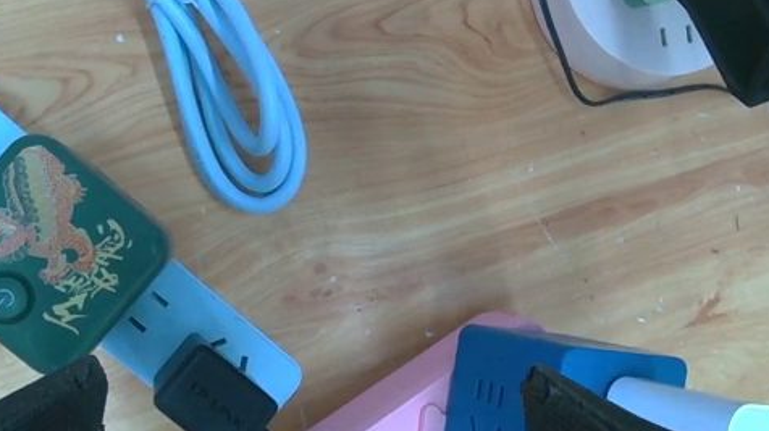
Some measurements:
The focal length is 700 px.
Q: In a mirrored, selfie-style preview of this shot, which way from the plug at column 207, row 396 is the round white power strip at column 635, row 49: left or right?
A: Left
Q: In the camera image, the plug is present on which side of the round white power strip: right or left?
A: Left
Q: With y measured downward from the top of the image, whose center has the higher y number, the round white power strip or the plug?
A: The plug
